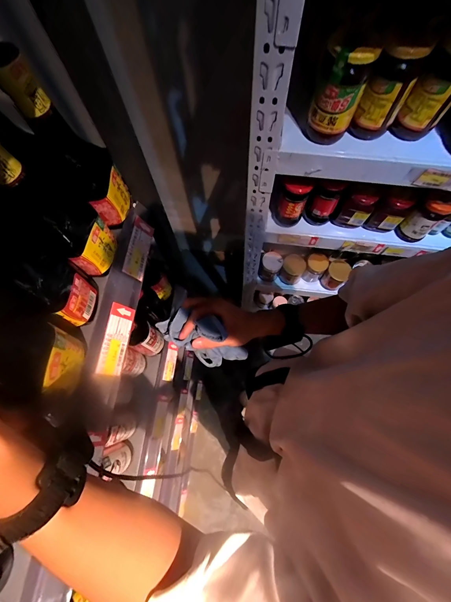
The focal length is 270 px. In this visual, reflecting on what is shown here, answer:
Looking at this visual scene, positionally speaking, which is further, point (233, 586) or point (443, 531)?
point (233, 586)

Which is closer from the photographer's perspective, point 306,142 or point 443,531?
point 443,531

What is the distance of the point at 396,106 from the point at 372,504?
0.49 meters

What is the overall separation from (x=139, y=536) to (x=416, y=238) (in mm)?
741

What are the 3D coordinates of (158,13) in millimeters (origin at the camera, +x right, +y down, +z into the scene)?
(-152, -650, 621)

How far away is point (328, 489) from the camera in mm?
248

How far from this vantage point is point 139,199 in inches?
16.64

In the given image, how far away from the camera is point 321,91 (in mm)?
378

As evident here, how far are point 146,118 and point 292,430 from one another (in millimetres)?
943

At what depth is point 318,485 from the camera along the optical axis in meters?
0.26

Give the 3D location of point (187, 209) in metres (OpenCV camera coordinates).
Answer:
(-0.177, -0.425, 1.279)

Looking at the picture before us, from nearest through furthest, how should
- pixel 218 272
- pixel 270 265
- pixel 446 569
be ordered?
1. pixel 446 569
2. pixel 270 265
3. pixel 218 272

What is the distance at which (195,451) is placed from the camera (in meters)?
1.35

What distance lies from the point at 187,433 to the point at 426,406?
119.5 centimetres

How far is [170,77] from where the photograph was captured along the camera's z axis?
0.74 m

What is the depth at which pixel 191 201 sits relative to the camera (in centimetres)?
124.1

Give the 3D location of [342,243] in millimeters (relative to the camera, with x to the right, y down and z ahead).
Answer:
(286, -140, 672)

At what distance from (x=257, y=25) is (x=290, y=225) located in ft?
1.32

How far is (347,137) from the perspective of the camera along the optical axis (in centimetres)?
45.4

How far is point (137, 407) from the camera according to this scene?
24.54 inches

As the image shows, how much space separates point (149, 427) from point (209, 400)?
2.657 feet

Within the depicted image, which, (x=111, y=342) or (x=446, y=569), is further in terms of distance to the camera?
(x=111, y=342)

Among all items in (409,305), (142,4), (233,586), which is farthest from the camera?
(142,4)
